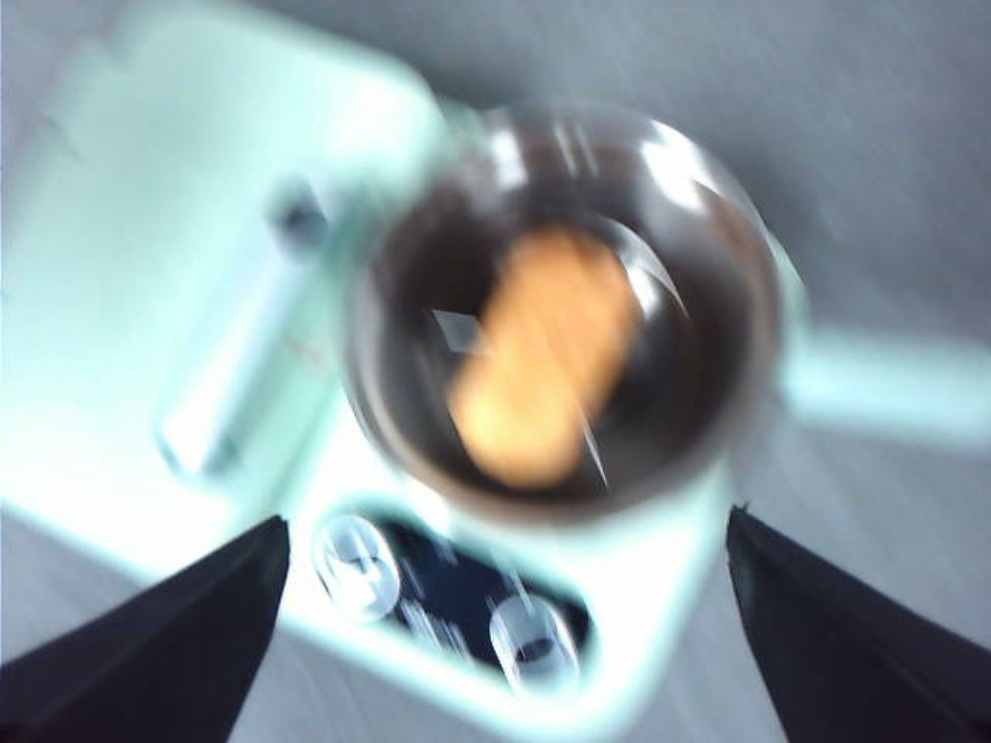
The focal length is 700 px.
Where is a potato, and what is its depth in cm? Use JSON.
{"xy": [541, 373], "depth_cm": 24.4}
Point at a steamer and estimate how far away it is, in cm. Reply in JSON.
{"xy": [558, 325], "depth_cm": 24.5}
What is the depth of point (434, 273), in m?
0.255
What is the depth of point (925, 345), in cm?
36.8
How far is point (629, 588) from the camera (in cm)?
31.4
